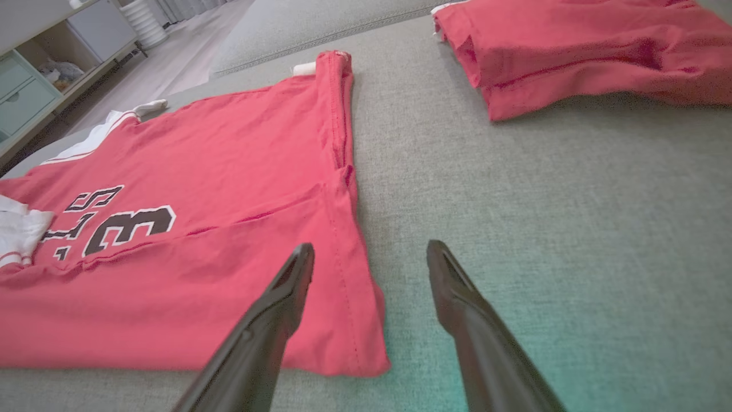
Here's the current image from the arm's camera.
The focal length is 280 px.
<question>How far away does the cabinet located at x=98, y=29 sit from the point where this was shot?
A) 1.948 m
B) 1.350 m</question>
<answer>A) 1.948 m</answer>
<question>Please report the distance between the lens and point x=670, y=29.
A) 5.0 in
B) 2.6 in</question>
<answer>A) 5.0 in</answer>
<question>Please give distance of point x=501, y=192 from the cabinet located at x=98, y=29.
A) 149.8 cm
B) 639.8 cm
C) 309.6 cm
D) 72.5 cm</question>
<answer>C) 309.6 cm</answer>
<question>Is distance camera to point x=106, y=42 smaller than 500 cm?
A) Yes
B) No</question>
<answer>A) Yes</answer>
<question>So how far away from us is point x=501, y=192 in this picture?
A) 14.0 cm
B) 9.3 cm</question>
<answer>A) 14.0 cm</answer>
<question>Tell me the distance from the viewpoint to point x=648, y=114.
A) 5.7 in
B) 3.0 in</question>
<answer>A) 5.7 in</answer>
